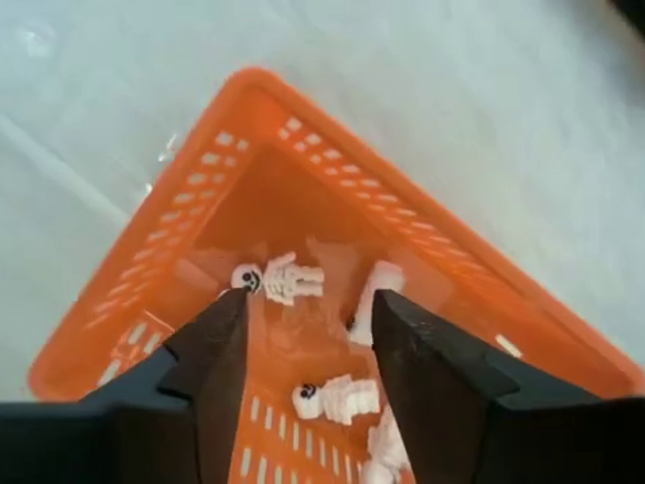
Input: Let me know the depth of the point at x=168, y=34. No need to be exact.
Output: 151 millimetres.
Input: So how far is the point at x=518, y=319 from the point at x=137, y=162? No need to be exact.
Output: 157 millimetres.
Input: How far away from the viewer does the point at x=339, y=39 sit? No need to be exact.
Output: 159 millimetres.
